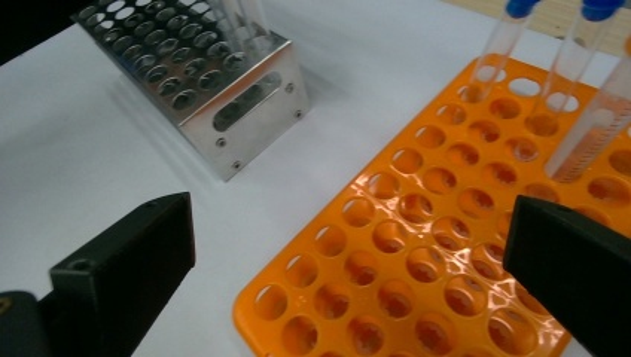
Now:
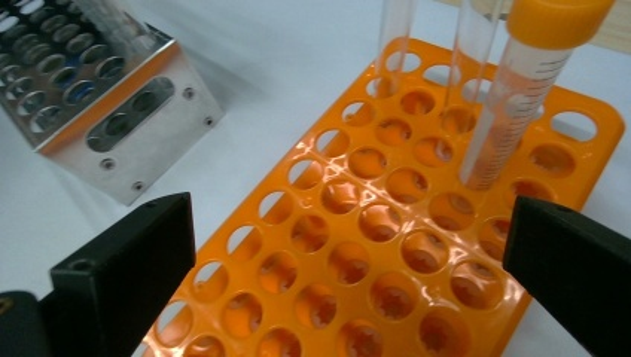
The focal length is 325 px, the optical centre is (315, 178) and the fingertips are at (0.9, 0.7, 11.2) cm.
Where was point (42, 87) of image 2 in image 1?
[177, 74]
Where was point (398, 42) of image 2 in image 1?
[495, 58]
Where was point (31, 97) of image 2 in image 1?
[169, 81]
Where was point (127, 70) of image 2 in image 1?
[251, 64]
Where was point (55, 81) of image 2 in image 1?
[188, 69]
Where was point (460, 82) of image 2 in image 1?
[547, 94]
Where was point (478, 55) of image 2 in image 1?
[572, 76]
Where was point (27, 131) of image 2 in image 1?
[169, 109]
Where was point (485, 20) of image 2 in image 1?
[583, 49]
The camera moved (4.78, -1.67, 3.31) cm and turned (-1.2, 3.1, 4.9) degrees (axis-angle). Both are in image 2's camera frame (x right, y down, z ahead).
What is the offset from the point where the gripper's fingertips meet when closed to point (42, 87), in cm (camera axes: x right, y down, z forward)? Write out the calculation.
In image 1: (177, 74)
Lens distortion: small
Without the rotation = (177, 74) rotated by (1.2, -3.1, -4.9) degrees = (146, 77)
Shift in x = 146 - 42 = 104 px
Pixels from centre = 146 - 315 = -169 px
Depth = (focal length · move right - pixels from centre · move ahead) / shift = (325 · 4.78 - (-169) · 3.31) / 104 = (1553.5 - (-559.39)) / 104 = 2112.89 / 104 = 20.3 cm
Right of the camera ≈ -17.2 cm
Down from the camera ≈ -5.8 cm
From the fingertips = (right, down, depth) - fingertips = (-17.2, -5.8, 20.3) - (0.9, 0.7, 11.2) = (-18.1, -6.5, 9.1) cm
Between the fingers? no
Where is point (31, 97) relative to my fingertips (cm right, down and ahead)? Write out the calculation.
In image 1: (169, 81)
Lens distortion: small
Without the rotation = (169, 81) rotated by (1.2, -3.1, -4.9) degrees = (138, 85)
Shift in x = 138 - 31 = 107 px
Pixels from centre = 138 - 315 = -177 px
Depth = (focal length · move right - pixels from centre · move ahead) / shift = (325 · 4.78 - (-177) · 3.31) / 107 = (1553.5 - (-585.87)) / 107 = 2139.37 / 107 = 20.0 cm
Right of the camera = (x - centre x) · depth / focal length = (31 - 315) · 20.0 / 325 = -17.5 cm
Down from the camera = (y - centre y) · depth / focal length = (97 - 178) · 20.0 / 325 = -5.0 cm
From the fingertips = (right, down, depth) - fingertips = (-17.5, -5.0, 20.0) - (0.9, 0.7, 11.2) = (-18.4, -5.7, 8.8) cm
Between the fingers? no
